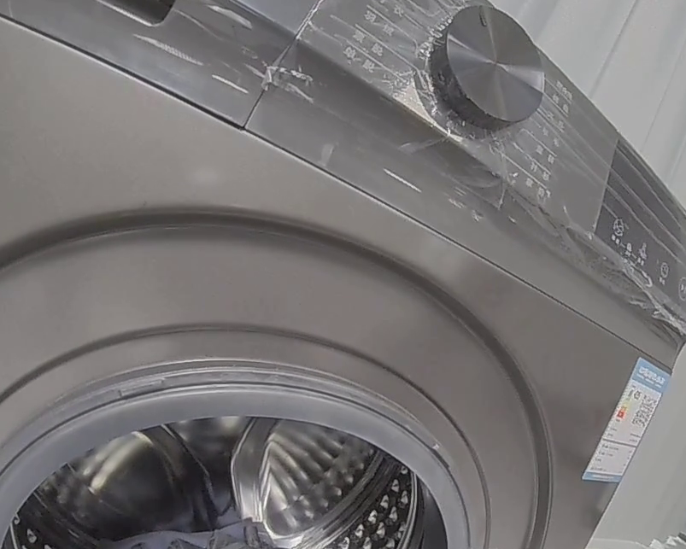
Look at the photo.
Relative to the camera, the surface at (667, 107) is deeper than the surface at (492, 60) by 713 mm.
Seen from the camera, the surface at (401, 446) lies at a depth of 232 mm.
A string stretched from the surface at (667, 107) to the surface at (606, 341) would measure 1018 mm.
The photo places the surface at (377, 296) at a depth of 220 mm.
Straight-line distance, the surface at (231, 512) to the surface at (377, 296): 428 mm.
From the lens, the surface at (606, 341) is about 265 mm away.
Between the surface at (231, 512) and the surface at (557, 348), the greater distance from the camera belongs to the surface at (231, 512).
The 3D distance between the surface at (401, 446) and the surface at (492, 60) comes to 202 mm.
